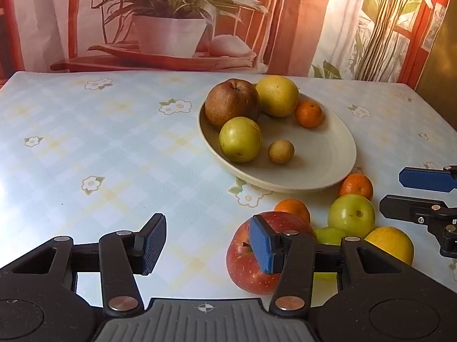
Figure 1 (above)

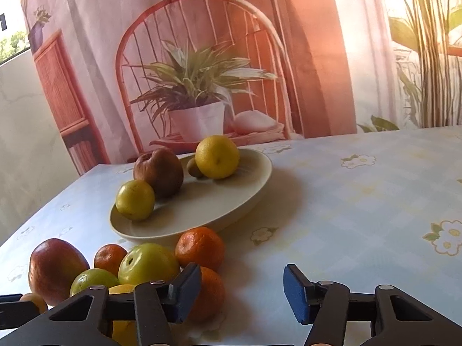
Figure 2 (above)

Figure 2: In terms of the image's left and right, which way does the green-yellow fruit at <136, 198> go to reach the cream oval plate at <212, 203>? Right
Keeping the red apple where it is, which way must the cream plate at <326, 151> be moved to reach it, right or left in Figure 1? Left
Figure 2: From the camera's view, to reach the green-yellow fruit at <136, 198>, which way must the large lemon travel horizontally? Left
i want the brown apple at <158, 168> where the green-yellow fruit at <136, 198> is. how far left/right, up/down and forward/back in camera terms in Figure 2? 1.7 cm to the left, 3.6 cm down, 2.9 cm back
